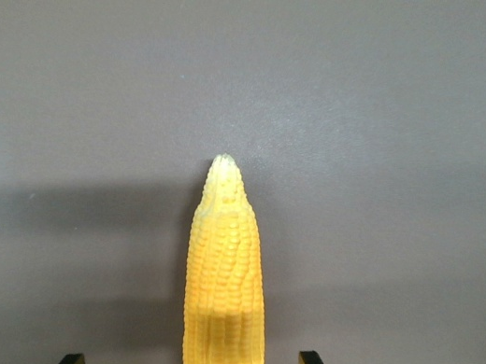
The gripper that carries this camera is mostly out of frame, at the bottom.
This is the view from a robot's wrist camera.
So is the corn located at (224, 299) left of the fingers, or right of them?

Right, that's it.

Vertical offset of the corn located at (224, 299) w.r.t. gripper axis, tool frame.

Nudge it 0.8 inches up.

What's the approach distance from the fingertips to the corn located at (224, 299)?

0.9 inches forward.

